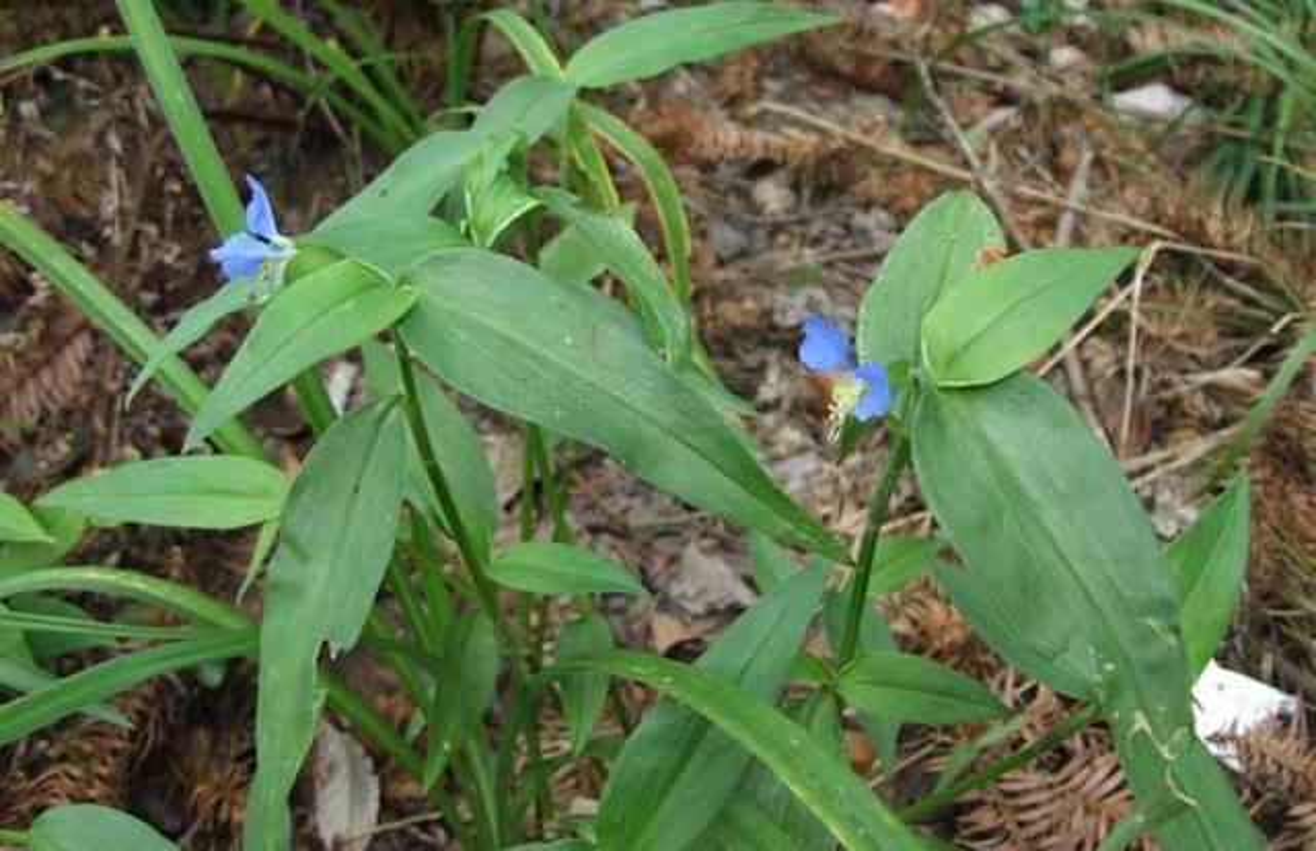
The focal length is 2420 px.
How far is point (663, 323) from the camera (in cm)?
45.7
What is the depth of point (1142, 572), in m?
0.43
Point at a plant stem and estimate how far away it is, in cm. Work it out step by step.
Location: (870, 549)
Edge pixels: (839, 667), (899, 436)
Apparent span = √((899 − 839)² + (667 − 436)²) = 239 px
Physical span ≈ 4.6 cm
Distance from the camera = focal length × physical span / apparent span = 2420 × 4.6 / 239 = 46.6 cm
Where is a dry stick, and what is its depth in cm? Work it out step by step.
Location: (969, 175)
Edge pixels: (755, 105), (1253, 262)
Apparent span = √((1253 − 755)² + (262 − 105)²) = 522 px
Physical span ≈ 17.4 cm
Distance from the camera = focal length × physical span / apparent span = 2420 × 17.4 / 522 = 80.7 cm
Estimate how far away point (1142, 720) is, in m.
0.44
